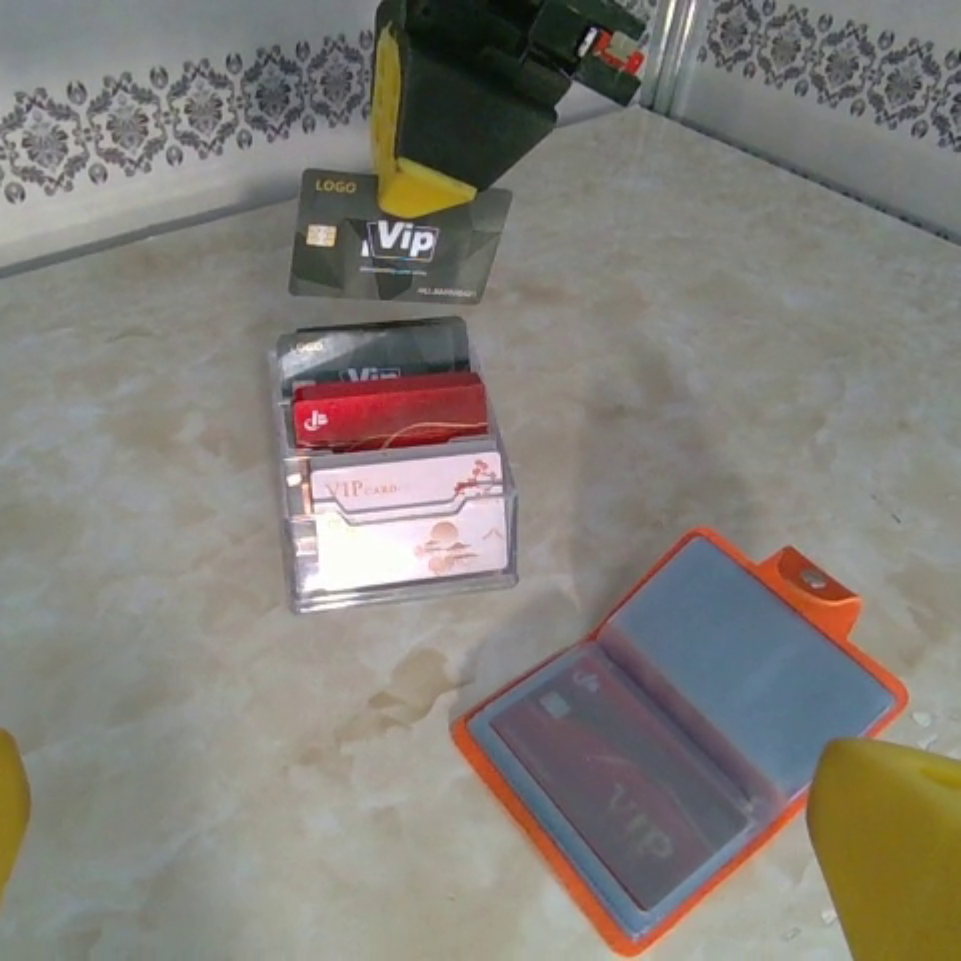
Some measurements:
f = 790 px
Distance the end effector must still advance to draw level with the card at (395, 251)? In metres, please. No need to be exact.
approximately 0.26 m
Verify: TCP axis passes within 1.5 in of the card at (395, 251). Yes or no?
yes
